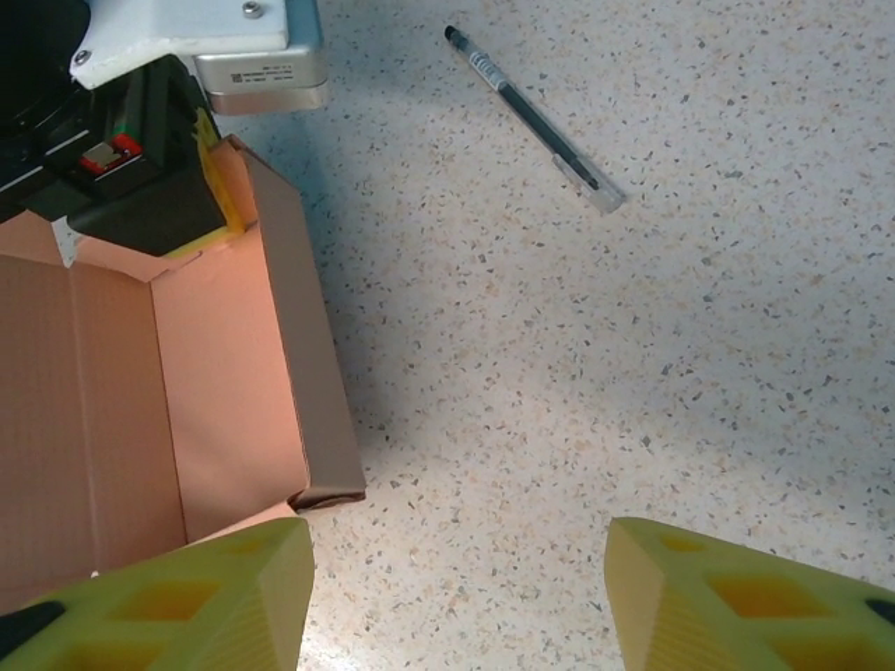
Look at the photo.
* **forward distance from the gripper tips along the gripper's pointing direction to the pen seen at (539, 119) (centimeters):** 22.5
* **TCP correction for the pen seen at (539, 119) (centimeters; use signs: + is left and up):** [-4.2, 5.1]
